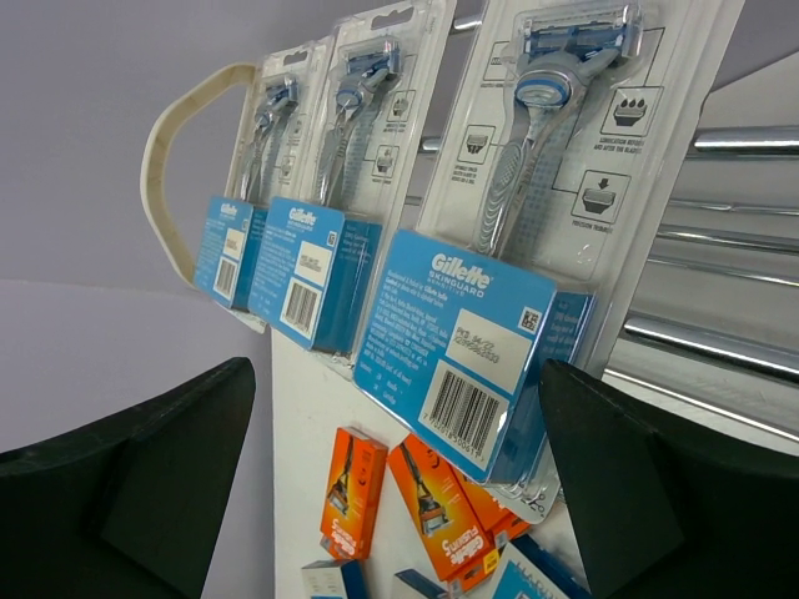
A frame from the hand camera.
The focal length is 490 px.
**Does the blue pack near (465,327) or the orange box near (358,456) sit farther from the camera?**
the orange box

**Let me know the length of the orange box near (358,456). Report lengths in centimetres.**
19.5 cm

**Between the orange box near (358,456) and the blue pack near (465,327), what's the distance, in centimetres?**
62.9 cm

